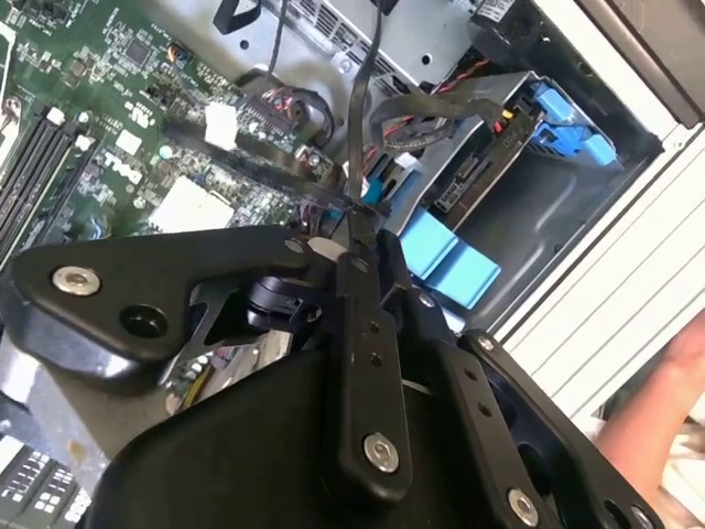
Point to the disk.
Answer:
[486, 176]

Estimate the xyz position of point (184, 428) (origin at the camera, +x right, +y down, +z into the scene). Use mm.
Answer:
(-24, 23, 62)

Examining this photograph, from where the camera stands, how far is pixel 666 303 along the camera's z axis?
431 millimetres

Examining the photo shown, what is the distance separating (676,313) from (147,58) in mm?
522

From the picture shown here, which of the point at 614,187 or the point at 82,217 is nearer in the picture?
the point at 614,187

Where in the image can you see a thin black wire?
[356,117]

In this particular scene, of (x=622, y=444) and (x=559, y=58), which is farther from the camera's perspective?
(x=622, y=444)

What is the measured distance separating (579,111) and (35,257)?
204 millimetres

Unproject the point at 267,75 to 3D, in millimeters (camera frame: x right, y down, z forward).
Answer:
(-59, -131, 302)

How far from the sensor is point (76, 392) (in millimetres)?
64

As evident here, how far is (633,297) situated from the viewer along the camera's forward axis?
423 mm

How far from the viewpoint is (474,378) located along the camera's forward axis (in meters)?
0.09

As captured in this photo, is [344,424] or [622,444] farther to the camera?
[622,444]

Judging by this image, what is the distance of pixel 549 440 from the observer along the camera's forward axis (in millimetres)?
92

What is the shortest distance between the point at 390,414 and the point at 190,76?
28.4 cm

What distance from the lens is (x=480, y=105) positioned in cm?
17.8

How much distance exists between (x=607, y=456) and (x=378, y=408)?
674 millimetres

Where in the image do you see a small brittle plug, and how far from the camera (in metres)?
(376, 193), 0.252 metres

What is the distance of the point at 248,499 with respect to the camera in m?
0.06

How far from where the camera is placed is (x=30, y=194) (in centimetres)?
28.3
